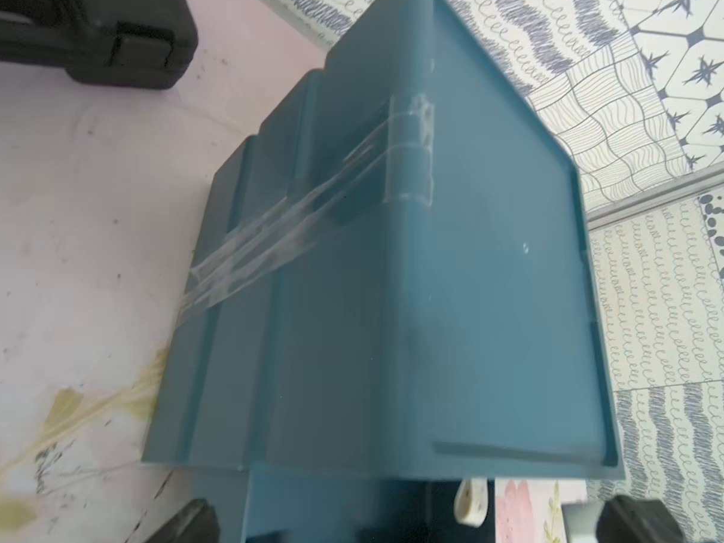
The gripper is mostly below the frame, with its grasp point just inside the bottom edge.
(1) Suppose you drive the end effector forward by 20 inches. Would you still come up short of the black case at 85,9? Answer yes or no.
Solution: No
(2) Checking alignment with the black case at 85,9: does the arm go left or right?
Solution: Left
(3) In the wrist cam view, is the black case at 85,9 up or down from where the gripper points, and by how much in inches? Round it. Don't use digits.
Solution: Five inches up
